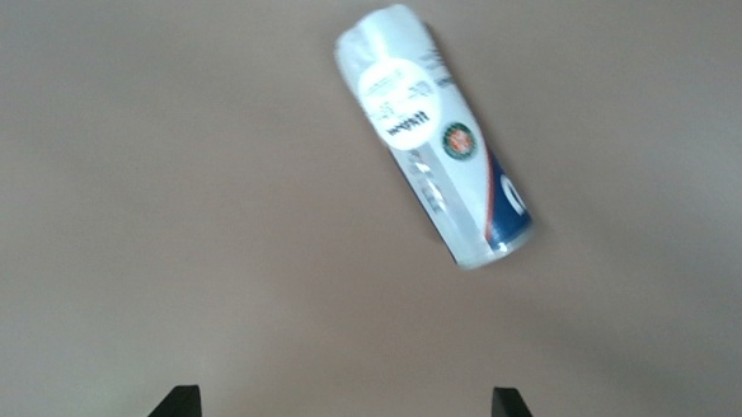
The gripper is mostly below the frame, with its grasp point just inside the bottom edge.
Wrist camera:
In the left-right direction, how far is the can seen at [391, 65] from the fingers? -> right 2.1 cm
Compute the depth of the can in camera coordinates. -> 37.4 cm
